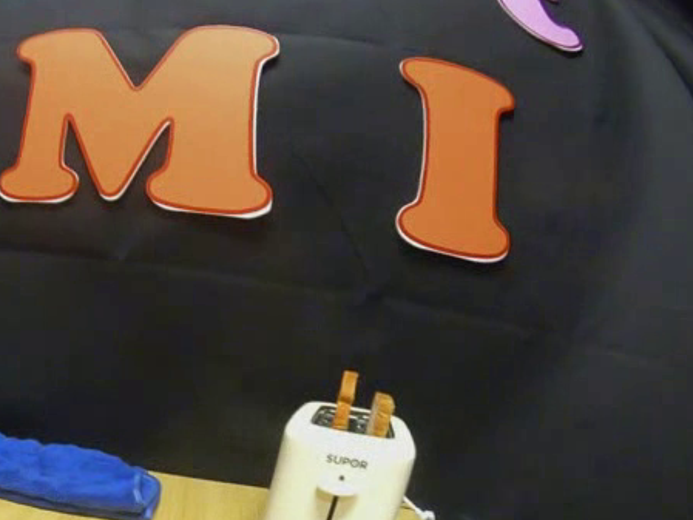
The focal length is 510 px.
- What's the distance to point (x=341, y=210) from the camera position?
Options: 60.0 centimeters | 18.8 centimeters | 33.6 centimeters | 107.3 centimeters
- 60.0 centimeters
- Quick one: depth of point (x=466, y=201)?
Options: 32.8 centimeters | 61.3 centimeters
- 61.3 centimeters
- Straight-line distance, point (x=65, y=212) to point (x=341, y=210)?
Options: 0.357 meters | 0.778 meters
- 0.357 meters
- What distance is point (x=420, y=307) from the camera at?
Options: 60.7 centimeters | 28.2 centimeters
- 60.7 centimeters
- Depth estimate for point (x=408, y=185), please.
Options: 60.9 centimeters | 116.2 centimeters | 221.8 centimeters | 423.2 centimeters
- 60.9 centimeters
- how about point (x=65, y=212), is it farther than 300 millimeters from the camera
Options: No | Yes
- Yes
